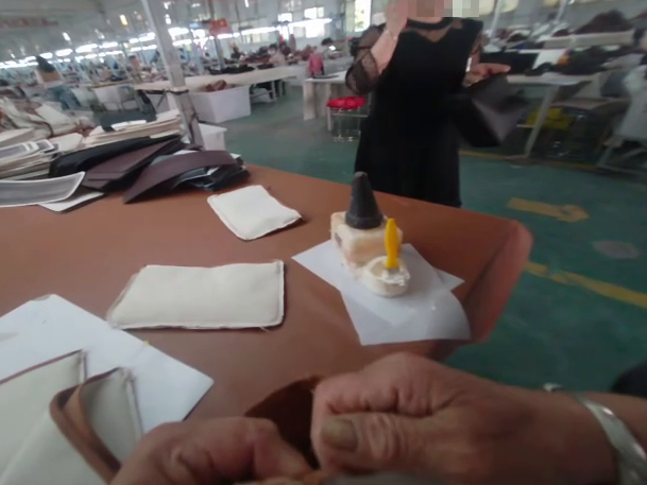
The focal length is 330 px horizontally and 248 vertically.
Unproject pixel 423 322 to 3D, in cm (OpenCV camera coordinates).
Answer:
(14.7, 15.8, 58.7)

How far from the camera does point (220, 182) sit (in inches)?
41.81

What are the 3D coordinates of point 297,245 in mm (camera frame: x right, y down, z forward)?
(-61, 7, 759)

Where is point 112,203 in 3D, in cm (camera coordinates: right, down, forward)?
(-69.7, -16.5, 100.1)

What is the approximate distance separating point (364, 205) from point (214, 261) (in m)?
0.363

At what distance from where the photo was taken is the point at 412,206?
857 millimetres

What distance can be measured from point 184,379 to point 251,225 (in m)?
0.446

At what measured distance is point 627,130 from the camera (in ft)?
8.792

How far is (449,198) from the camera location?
1488mm

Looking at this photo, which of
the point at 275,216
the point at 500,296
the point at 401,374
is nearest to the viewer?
the point at 401,374

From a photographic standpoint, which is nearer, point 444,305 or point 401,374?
point 401,374

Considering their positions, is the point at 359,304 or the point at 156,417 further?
the point at 359,304

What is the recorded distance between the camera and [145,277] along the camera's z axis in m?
0.651

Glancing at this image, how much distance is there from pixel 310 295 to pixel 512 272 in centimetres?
58.7

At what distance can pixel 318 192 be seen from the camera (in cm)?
92.5

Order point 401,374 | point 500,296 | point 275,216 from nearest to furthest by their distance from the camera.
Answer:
1. point 401,374
2. point 275,216
3. point 500,296

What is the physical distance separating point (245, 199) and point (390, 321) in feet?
1.905

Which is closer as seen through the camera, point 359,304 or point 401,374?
point 401,374

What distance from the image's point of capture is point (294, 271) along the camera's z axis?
684 mm

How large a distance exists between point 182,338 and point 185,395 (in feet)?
0.363

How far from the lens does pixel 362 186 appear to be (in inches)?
23.04

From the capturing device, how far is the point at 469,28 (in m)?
1.030

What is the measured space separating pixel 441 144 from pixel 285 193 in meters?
0.661
